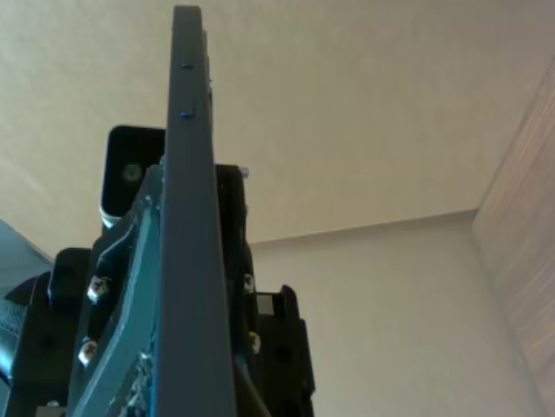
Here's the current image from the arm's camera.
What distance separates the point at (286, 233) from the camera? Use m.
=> around 0.882 m
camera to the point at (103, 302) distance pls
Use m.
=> around 0.153 m
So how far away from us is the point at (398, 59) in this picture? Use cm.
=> around 55.7 cm
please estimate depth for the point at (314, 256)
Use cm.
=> around 98.4 cm
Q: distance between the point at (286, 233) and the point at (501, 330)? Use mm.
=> around 399 mm
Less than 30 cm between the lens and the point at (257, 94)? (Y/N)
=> N
